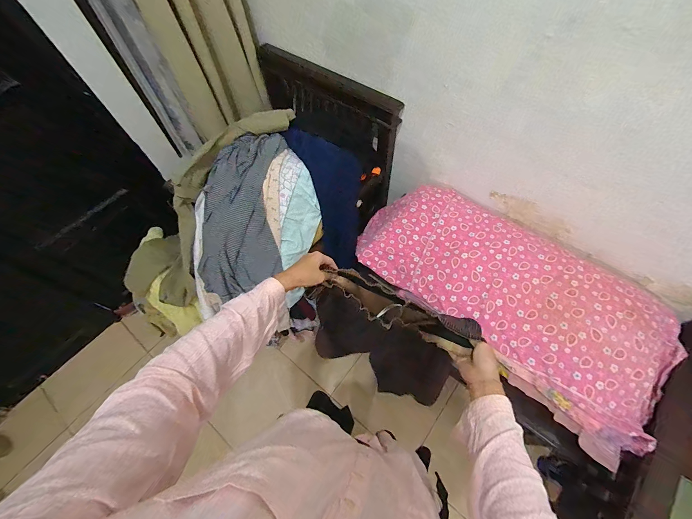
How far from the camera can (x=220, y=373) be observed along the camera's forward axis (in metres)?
0.437

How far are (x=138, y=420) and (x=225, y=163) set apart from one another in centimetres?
77.4

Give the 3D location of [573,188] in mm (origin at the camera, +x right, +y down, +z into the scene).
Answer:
(658, -205, 860)

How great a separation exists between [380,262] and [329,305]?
16.66 inches

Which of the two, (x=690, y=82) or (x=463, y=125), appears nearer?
(x=690, y=82)

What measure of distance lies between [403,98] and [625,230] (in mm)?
780

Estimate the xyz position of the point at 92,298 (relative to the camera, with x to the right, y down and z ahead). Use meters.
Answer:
(-1.219, 0.189, 1.437)

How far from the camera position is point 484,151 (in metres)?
0.981

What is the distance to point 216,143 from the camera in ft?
2.939

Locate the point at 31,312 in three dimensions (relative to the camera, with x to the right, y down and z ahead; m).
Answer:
(-1.290, 0.217, 1.225)

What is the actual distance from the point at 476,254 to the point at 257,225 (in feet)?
2.125

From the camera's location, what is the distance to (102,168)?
1062mm

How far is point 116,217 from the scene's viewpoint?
1.265 metres

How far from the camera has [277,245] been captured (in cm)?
87.5

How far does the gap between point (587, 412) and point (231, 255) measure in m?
0.993

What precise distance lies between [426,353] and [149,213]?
1.403 metres

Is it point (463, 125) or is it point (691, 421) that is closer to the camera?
point (691, 421)

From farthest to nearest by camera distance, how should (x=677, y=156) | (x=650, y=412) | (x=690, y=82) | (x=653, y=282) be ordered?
(x=653, y=282) > (x=650, y=412) > (x=677, y=156) > (x=690, y=82)

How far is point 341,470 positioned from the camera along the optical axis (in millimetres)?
354

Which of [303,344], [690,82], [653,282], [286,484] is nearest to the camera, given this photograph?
[286,484]

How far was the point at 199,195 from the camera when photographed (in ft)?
3.148

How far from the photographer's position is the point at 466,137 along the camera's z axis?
992mm

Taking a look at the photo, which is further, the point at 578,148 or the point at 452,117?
the point at 452,117
